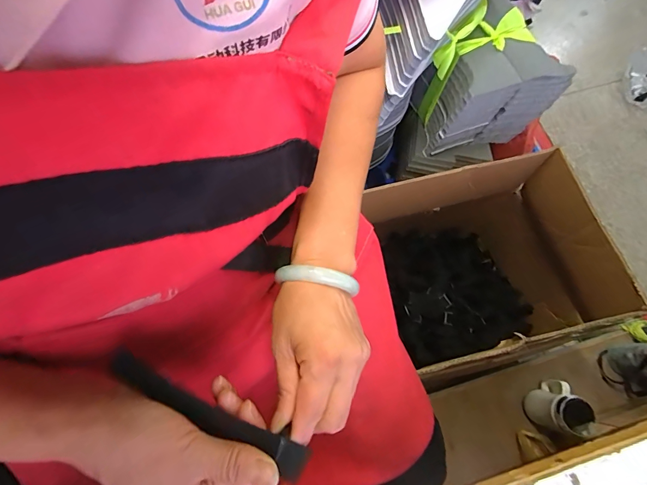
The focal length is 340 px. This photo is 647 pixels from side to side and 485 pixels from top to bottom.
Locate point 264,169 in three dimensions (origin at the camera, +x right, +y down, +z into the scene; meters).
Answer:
(-0.038, -0.046, 0.218)

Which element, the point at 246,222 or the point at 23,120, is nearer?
the point at 23,120

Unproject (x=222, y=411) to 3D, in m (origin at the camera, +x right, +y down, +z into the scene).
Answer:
(-0.067, 0.111, 0.227)

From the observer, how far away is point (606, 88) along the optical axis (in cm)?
132.2

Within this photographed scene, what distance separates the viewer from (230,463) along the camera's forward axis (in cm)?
21.1

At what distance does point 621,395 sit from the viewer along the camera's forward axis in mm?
831

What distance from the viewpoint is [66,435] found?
0.194 m

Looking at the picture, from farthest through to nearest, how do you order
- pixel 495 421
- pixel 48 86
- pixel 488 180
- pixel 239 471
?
1. pixel 495 421
2. pixel 488 180
3. pixel 239 471
4. pixel 48 86

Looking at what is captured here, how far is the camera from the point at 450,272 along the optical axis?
888mm

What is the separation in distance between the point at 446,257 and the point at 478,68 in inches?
18.13

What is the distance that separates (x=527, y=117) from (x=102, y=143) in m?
0.933

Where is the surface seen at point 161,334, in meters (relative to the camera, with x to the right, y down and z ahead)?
(-0.123, 0.070, 0.261)

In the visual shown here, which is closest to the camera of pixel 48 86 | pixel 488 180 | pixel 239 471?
pixel 48 86

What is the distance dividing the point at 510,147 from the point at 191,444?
3.363 ft

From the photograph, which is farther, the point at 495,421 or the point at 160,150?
the point at 495,421

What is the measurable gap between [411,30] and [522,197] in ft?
1.652

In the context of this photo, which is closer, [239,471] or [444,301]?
[239,471]

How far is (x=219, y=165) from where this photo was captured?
0.640ft

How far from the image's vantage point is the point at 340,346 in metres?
0.227

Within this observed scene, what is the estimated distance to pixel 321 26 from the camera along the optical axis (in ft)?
0.660

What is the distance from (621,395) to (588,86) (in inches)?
45.25

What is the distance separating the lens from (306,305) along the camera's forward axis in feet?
0.810

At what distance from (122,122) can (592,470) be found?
42.2 centimetres
